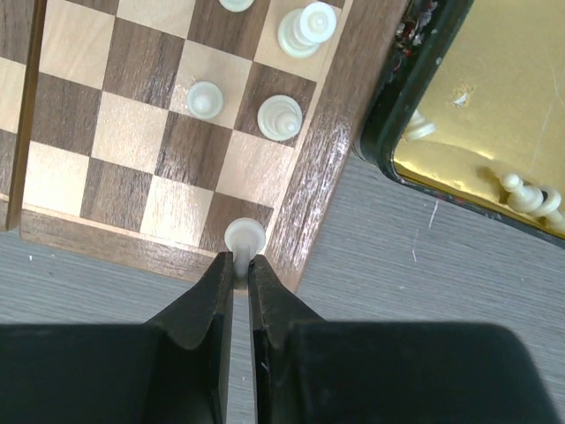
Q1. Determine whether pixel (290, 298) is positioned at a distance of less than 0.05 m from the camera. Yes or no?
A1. No

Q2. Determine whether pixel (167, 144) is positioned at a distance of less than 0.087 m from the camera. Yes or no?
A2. No

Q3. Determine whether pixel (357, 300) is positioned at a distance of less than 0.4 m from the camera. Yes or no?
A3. Yes

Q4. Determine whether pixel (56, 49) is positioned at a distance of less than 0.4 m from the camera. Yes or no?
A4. Yes

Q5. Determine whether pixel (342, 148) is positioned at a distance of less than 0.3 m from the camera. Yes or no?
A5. Yes

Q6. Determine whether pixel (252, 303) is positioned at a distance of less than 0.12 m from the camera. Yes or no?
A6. Yes

